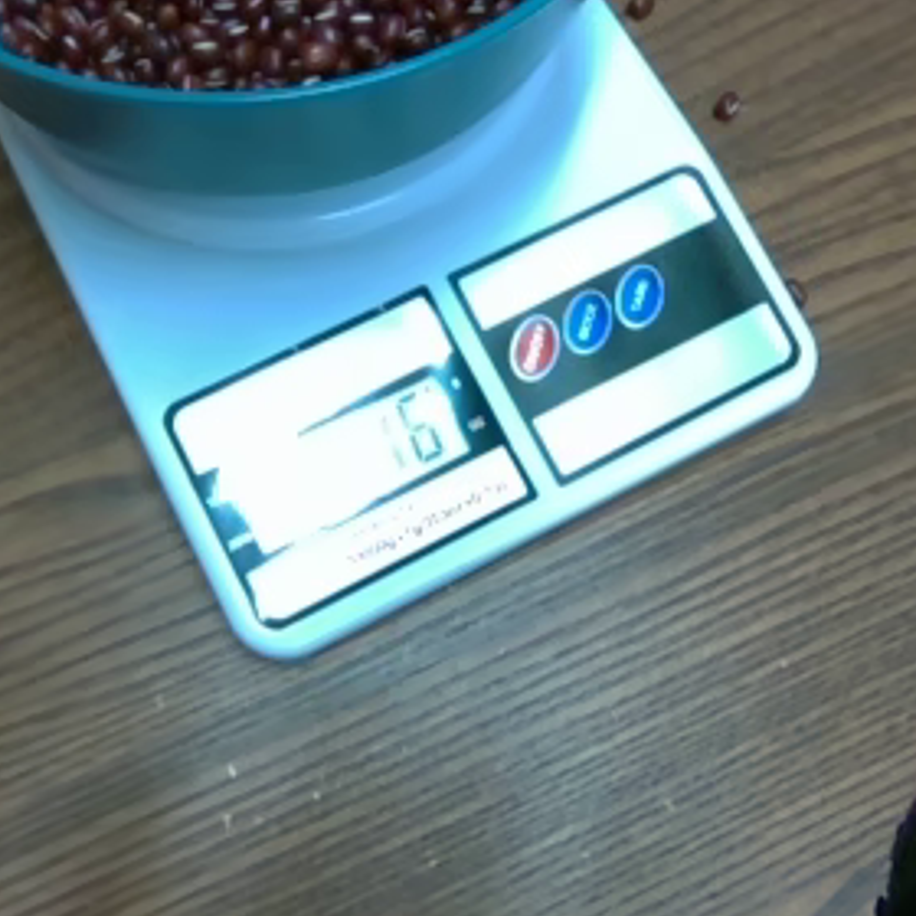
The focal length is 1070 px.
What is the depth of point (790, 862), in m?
0.234
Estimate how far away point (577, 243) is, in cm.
25.2
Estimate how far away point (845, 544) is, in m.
0.254
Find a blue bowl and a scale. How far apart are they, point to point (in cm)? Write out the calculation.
Blue bowl: pixel (282, 139), depth ≈ 18.5 cm
Scale: pixel (426, 348), depth ≈ 24.5 cm
Offset in the image plane ≈ 4.0 cm
Depth offset = 24.5 − 18.5 = 6.0 cm
Straight-line distance = √(offset in the image plane² + depth offset²) = √(4.0² + 6.0²) = 7.2 cm
